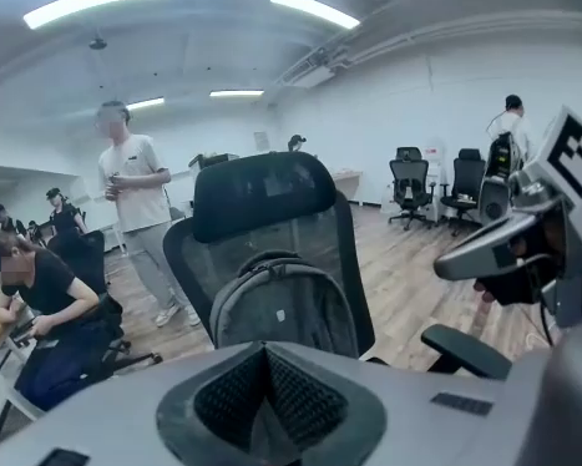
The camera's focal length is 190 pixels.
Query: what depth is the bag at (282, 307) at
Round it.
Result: 37 cm
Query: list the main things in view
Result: people, office chairs, backpacks, ceiling lights, wood-look floor
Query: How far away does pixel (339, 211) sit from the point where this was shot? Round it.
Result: 59 cm
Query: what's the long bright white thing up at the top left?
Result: a ceiling light
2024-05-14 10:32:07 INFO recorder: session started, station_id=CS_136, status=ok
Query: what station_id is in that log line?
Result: The station_id is CS_136.
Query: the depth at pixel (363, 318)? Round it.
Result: 56 cm
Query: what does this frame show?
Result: A wide-angle view of a white-walled room with several people, some office chairs and a dark backpack resting on the nearest chair.
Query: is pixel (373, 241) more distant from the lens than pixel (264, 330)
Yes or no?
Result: yes
